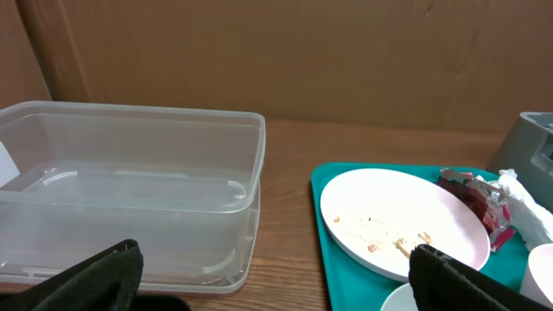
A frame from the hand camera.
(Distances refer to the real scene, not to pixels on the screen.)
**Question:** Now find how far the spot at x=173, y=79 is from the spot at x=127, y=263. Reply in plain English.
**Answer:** The estimated distance from the spot at x=173, y=79 to the spot at x=127, y=263 is 21.8 inches.

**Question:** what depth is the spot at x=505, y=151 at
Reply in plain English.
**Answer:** The z-distance from the camera to the spot at x=505, y=151 is 17.4 inches.

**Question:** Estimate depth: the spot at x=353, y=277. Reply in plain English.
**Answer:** The estimated depth of the spot at x=353, y=277 from the camera is 10.9 inches.

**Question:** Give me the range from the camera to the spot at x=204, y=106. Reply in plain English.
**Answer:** Relative to the camera, the spot at x=204, y=106 sits at a depth of 23.8 inches.

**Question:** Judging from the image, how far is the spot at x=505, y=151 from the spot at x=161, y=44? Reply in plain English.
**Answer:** The distance of the spot at x=505, y=151 from the spot at x=161, y=44 is about 25.0 inches.

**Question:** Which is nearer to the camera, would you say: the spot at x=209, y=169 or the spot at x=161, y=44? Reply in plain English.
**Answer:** Depth-wise, of the spot at x=209, y=169 and the spot at x=161, y=44, the nearer is the spot at x=209, y=169.

